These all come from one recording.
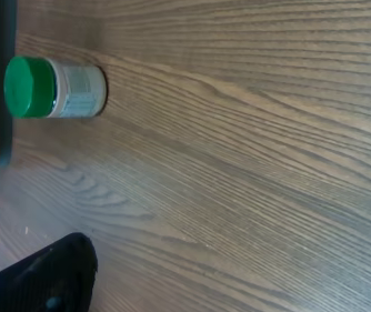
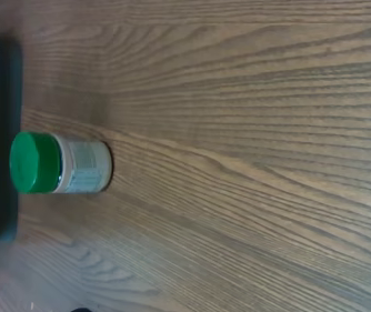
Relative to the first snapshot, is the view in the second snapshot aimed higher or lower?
higher
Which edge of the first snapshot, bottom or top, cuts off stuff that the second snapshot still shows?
top
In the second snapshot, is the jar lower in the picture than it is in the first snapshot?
yes
